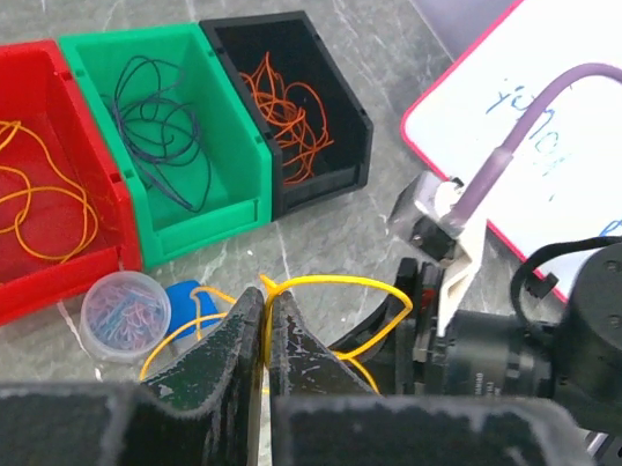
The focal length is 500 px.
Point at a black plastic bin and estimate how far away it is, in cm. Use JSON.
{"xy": [280, 34], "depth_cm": 49.2}
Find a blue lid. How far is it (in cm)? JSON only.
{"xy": [182, 307], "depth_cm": 39.3}
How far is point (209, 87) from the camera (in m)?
0.433
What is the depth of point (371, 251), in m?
0.518
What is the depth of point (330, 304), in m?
0.472
